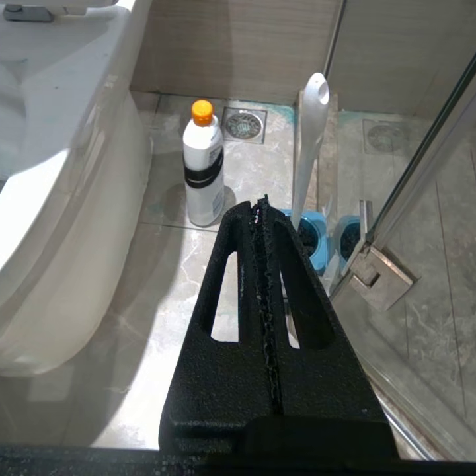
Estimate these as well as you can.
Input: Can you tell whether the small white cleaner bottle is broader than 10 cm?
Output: No.
